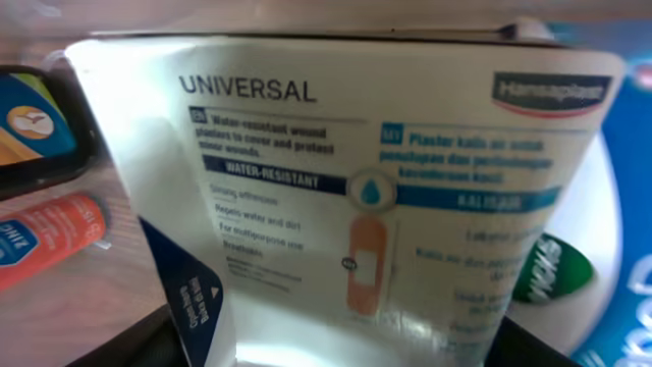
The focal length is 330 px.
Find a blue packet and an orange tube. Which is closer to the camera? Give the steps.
Blue packet: pixel (621, 204), depth ≈ 10.7 cm
Orange tube: pixel (51, 234), depth ≈ 14.6 cm
Depths: 10.7 < 14.6
Closer to the camera: blue packet
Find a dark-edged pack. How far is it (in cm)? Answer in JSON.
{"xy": [30, 121], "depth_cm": 12.9}
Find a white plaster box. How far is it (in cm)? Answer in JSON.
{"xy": [346, 184], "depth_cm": 5.8}
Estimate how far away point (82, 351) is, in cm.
22.2
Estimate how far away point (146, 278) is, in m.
0.18
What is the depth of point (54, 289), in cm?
20.9
